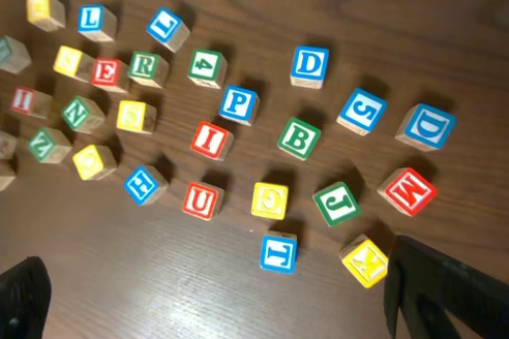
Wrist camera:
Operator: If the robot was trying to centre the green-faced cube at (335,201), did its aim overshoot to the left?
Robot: yes
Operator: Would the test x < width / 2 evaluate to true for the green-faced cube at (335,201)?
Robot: no
